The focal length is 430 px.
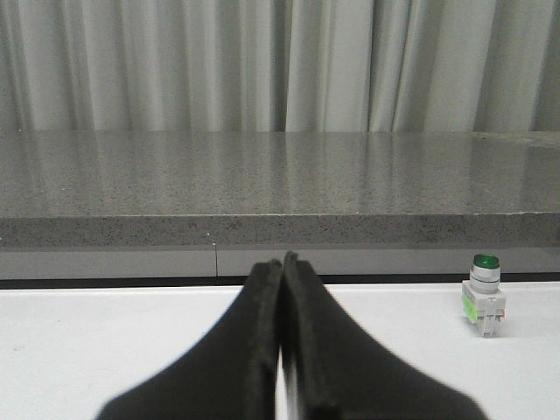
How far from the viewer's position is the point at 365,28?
102.0 centimetres

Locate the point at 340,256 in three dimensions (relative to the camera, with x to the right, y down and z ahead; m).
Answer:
(0.076, 0.084, 0.542)

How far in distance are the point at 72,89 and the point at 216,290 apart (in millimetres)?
810

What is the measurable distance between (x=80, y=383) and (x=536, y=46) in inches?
47.61

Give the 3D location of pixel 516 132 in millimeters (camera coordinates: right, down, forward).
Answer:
(597, -147, 1095)

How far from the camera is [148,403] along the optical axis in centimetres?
6.0

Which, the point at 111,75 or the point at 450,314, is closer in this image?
the point at 450,314

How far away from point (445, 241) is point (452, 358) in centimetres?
15.5

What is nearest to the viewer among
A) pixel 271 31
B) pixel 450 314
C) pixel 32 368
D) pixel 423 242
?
pixel 32 368

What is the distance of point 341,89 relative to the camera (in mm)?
1071

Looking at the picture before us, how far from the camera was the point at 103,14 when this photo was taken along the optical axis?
1.013 m

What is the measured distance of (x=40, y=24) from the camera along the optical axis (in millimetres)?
1019

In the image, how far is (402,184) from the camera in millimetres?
642

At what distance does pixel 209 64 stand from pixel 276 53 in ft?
0.536

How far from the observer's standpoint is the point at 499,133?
1.087 metres

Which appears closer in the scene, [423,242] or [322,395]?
[322,395]

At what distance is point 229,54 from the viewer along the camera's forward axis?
1.051 metres

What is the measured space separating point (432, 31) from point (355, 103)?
10.39 inches

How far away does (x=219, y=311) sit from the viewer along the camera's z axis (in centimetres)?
48.9

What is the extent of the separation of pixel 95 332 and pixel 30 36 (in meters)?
0.856

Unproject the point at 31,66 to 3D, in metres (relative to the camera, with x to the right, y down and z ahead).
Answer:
(-0.594, -0.295, 1.033)

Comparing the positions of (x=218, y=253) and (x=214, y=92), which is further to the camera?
(x=214, y=92)

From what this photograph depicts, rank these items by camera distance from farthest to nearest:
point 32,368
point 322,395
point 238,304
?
point 32,368, point 238,304, point 322,395
